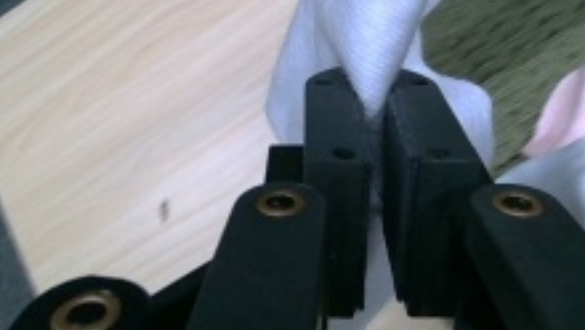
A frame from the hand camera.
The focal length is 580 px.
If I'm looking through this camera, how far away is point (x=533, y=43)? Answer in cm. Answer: 36.8 centimetres
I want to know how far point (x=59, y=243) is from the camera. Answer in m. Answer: 0.431 metres
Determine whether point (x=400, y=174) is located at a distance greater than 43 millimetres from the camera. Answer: Yep
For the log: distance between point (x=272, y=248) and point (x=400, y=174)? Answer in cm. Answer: 3.1 centimetres
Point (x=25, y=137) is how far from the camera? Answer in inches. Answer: 17.9 inches
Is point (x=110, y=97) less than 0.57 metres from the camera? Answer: Yep
